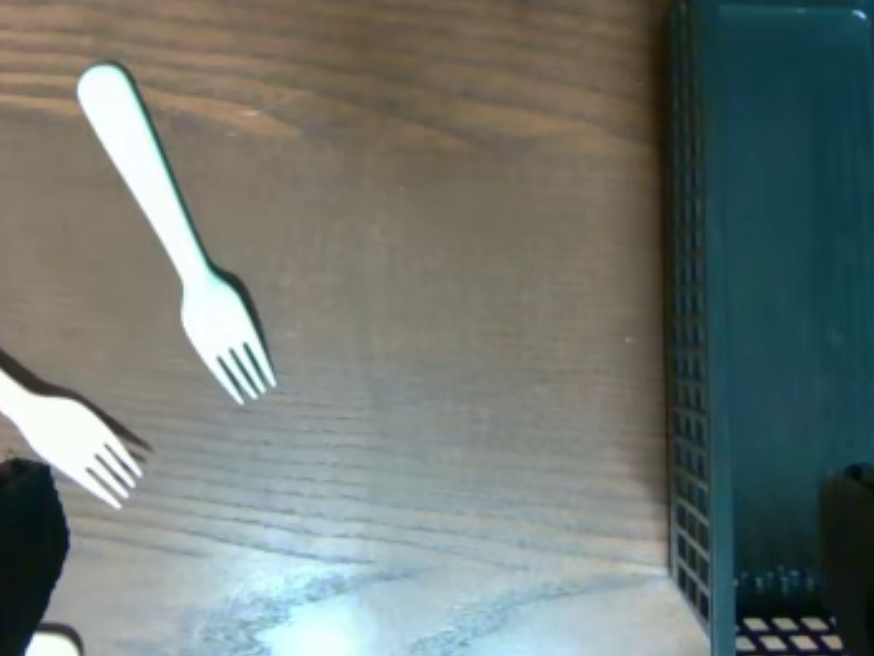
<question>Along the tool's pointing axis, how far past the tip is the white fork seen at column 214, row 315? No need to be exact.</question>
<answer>22 cm.</answer>
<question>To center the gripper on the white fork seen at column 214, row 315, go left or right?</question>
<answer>Left.</answer>
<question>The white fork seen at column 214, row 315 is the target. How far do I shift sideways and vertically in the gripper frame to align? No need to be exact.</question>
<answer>9 cm to the left, 12 cm down.</answer>
